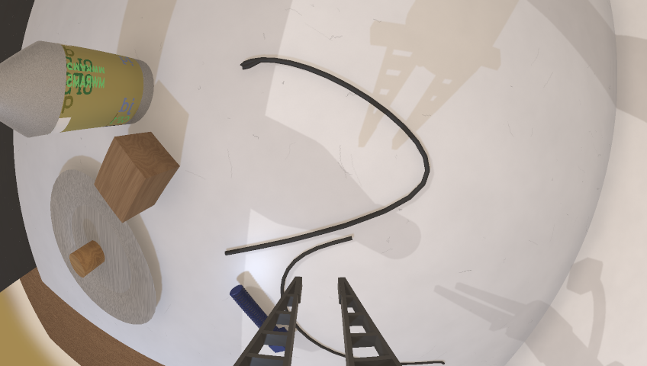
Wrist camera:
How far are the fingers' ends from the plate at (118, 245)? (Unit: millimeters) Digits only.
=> 252
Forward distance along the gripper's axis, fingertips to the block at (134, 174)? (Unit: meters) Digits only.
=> 0.032
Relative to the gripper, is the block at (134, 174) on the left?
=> Yes.
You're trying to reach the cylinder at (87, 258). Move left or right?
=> left
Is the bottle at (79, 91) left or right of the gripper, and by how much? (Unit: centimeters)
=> left by 15.4
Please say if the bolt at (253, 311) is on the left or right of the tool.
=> left
